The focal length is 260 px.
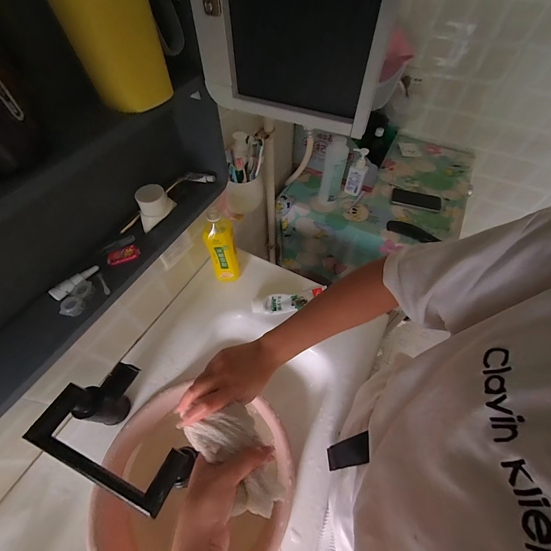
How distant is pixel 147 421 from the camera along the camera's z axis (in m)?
0.514

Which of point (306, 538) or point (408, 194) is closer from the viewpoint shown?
point (306, 538)

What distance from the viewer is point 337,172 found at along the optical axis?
0.769 metres

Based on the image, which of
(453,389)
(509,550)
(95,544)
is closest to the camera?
(509,550)

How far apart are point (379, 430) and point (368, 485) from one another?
0.186 feet

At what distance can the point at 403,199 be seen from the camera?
890mm

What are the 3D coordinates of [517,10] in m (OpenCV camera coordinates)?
(0.694, -0.762, 0.743)

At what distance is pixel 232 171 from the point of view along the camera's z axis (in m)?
0.592

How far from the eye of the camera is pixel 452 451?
0.212m

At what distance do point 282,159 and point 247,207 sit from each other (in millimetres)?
396

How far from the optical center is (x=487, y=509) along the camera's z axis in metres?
0.173

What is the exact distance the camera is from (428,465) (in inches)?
8.95

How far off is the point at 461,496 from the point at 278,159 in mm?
982

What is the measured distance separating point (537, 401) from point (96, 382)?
64.0 cm

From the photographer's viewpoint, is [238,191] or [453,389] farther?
[238,191]

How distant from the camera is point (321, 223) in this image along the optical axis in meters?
0.870

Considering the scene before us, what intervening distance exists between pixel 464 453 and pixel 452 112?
3.754 ft

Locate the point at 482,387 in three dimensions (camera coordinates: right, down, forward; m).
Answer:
(0.166, 0.089, 0.211)

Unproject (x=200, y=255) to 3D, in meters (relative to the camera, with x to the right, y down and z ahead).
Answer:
(-0.186, -0.050, 0.653)

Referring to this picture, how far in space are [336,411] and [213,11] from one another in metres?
0.623

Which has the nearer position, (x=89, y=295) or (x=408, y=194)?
(x=89, y=295)

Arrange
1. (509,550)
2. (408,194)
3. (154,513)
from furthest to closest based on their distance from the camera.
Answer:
(408,194)
(154,513)
(509,550)

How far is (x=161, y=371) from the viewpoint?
1.841 ft
